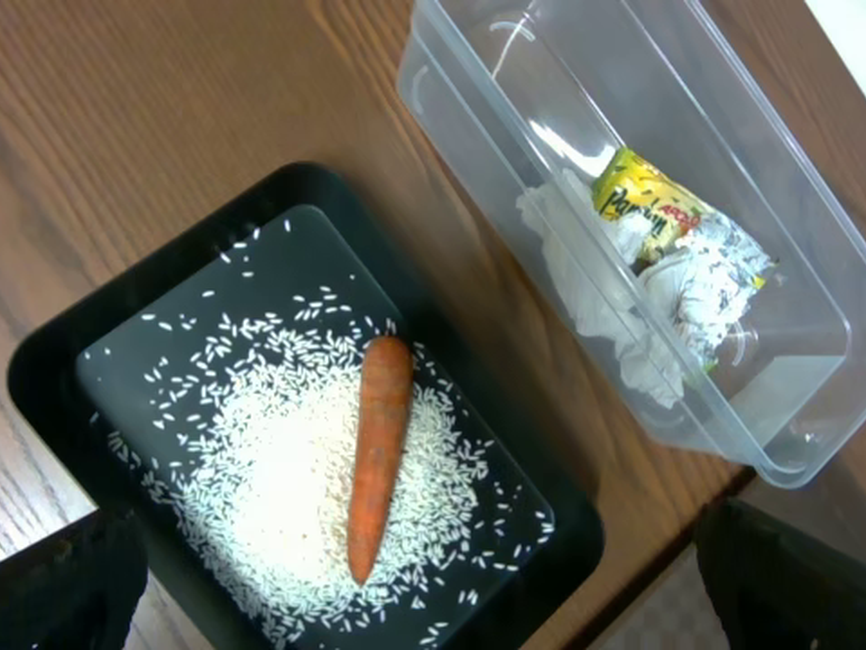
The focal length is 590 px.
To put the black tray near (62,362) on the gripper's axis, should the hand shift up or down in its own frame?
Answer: Down
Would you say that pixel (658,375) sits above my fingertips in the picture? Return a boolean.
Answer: True
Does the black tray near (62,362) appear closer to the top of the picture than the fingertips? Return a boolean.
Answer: True
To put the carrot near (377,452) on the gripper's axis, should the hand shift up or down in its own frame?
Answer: Down
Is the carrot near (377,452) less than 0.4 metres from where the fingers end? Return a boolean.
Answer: True
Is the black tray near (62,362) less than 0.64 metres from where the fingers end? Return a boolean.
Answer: True
